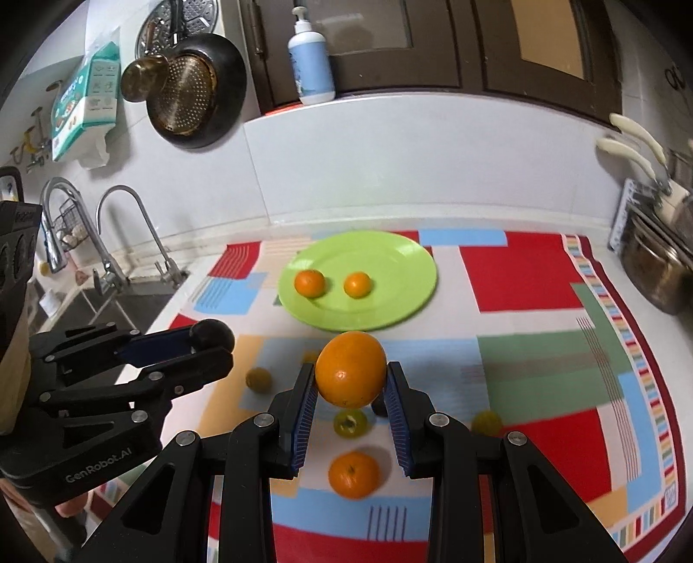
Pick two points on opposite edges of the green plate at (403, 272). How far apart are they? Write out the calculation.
True size ≈ 21.5 cm
Opposite edges: (279, 281), (436, 281)
Apparent size = 436 − 279 = 157 px
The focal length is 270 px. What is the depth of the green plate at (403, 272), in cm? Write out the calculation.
Distance = focal length × true size / apparent size = 270 × 21.5 / 157 = 37.0 cm
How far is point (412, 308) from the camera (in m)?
0.296
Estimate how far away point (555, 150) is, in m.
0.294
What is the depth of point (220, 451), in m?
0.063
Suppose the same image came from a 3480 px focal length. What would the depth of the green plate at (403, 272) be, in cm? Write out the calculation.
Distance = focal length × true size / apparent size = 3480 × 21.5 / 157 = 476.6 cm
